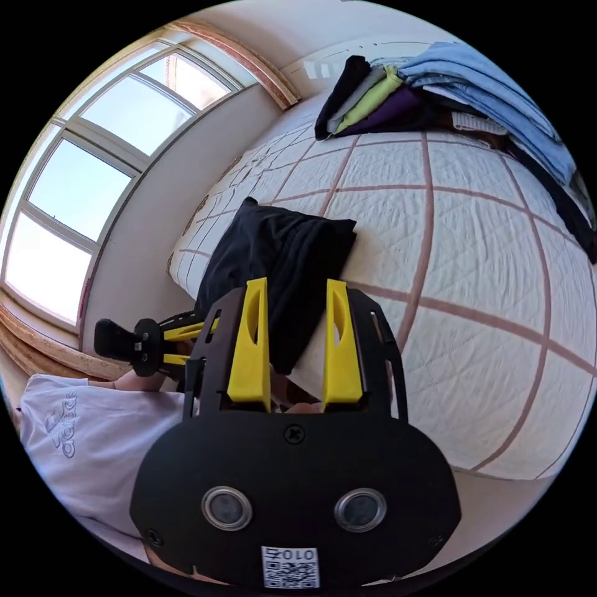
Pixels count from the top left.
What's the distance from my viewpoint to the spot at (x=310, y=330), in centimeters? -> Roughly 24.8 centimeters.
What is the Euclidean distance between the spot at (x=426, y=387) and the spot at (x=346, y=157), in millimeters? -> Estimated: 502 millimeters.
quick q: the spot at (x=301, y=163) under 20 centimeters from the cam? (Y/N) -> N
